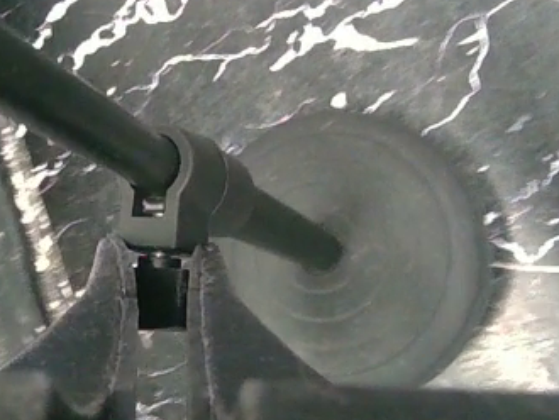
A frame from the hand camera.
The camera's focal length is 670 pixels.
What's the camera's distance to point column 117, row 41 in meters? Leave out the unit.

0.346

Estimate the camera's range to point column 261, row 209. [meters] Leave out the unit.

0.183

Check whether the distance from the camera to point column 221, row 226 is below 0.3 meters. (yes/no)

Yes

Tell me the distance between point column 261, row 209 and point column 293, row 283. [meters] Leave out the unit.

0.112

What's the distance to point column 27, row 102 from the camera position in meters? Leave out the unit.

0.092

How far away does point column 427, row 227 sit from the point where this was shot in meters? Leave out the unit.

0.264

